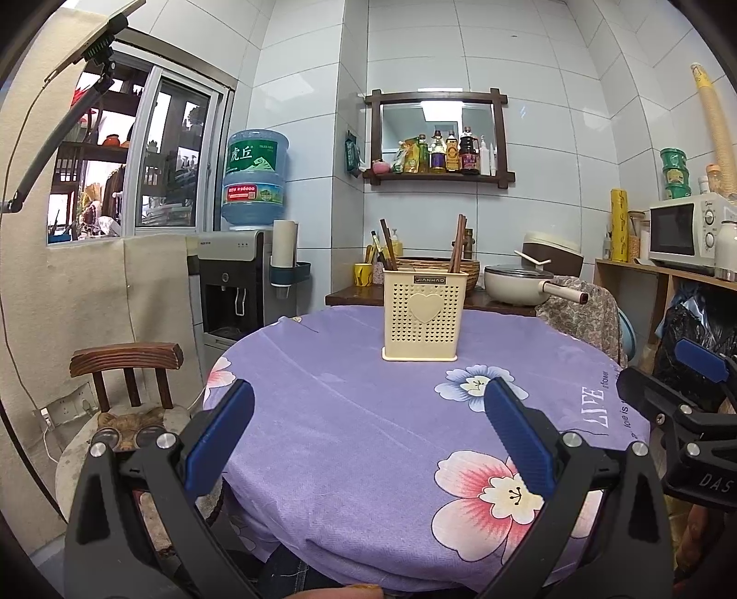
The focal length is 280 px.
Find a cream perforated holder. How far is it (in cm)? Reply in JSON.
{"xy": [423, 302], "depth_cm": 45.4}
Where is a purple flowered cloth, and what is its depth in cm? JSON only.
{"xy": [374, 466], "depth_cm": 22.5}
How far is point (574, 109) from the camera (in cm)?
98.4
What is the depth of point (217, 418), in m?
0.08
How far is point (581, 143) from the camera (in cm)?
102.3
